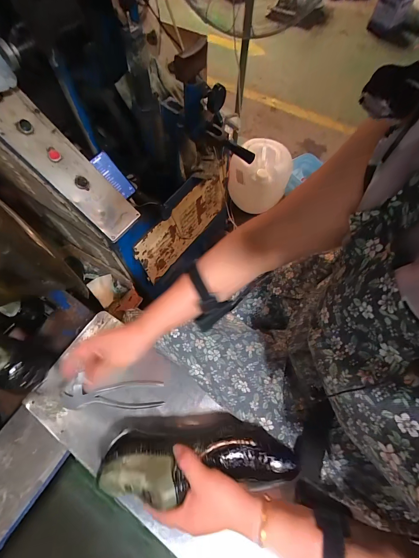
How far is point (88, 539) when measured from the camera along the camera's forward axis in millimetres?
423

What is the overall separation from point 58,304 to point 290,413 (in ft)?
1.904

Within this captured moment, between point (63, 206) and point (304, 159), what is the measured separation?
1.438m

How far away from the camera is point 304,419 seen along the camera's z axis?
15.83 inches

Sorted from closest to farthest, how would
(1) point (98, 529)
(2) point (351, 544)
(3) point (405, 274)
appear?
(3) point (405, 274) < (2) point (351, 544) < (1) point (98, 529)

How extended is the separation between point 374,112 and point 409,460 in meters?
0.267

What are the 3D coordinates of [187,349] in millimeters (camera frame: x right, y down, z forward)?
(-40, 127, 465)

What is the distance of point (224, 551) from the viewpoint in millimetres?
403

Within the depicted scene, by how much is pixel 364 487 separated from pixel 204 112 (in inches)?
31.23

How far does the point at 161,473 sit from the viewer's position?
1.148 feet

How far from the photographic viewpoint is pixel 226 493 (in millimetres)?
331

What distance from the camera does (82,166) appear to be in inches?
29.59

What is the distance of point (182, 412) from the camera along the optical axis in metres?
0.471

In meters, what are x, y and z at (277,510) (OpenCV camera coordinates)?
(0.083, 0.282, 0.314)

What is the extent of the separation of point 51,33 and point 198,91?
14.95 inches

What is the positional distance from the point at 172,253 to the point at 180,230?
122 millimetres

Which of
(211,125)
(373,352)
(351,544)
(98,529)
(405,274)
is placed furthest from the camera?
(211,125)

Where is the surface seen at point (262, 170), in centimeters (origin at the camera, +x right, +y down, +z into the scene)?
(28.2, -58.3, 140.2)

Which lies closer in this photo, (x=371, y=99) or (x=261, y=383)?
(x=371, y=99)

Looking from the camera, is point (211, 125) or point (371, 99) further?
point (211, 125)

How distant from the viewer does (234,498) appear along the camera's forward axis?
0.327 metres

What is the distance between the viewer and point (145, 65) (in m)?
0.665

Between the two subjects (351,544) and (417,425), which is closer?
(417,425)
